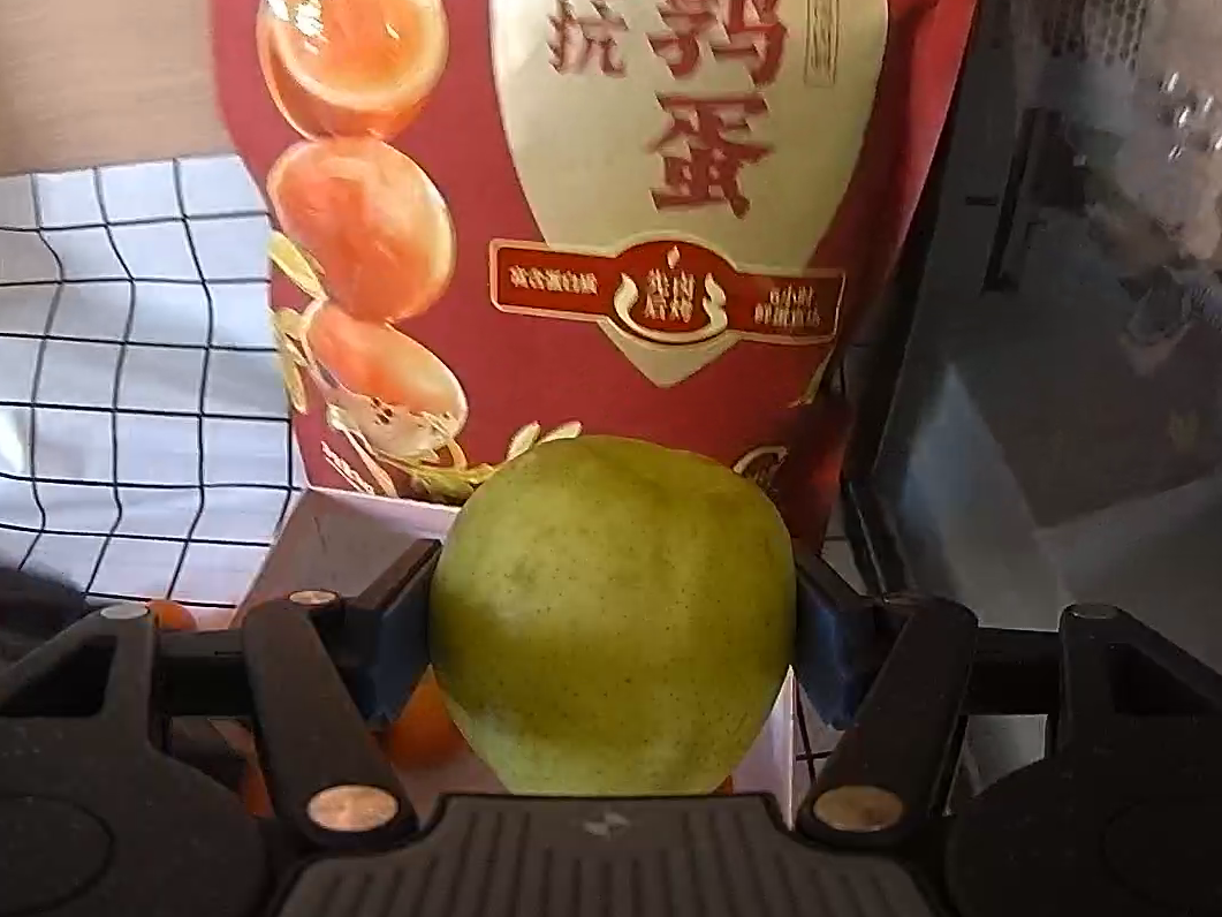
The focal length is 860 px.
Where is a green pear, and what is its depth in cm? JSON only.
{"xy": [612, 615], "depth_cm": 10.1}
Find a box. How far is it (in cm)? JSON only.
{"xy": [339, 535], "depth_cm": 33.5}
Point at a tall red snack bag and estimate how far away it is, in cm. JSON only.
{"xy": [598, 97], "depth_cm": 25.3}
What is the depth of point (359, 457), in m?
0.365
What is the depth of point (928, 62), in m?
0.247
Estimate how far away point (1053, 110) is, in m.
0.300
